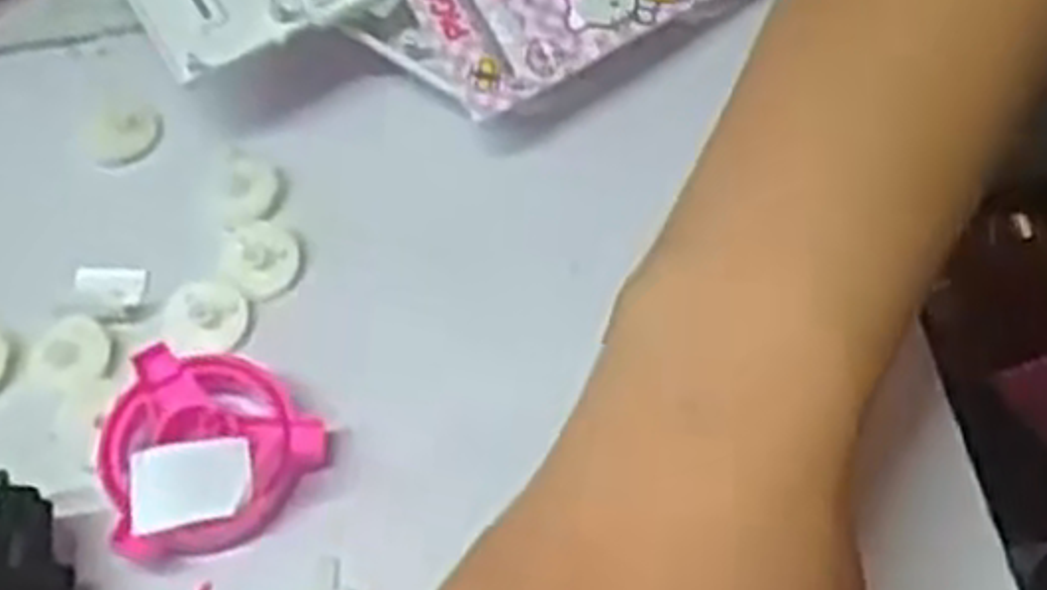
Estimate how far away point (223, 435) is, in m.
0.36
